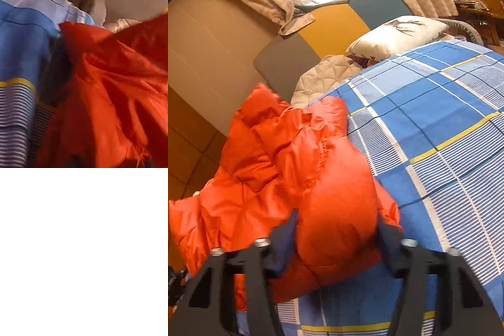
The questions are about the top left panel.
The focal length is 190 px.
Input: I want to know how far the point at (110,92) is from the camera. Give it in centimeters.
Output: roughly 15 centimeters
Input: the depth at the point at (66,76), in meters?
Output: roughly 0.24 meters
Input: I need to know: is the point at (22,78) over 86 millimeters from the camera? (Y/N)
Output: Y
